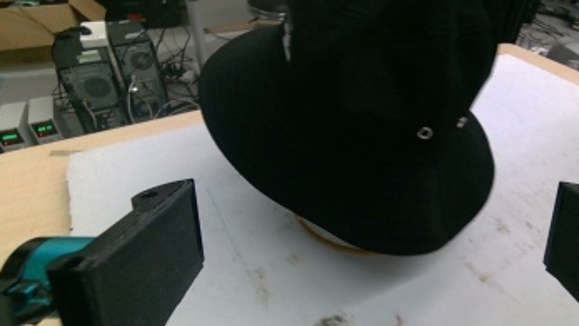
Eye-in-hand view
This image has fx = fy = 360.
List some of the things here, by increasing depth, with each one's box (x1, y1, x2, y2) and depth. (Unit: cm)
1. white power supply: [28, 97, 68, 144], 138.1 cm
2. white power supply: [80, 22, 108, 48], 140.2 cm

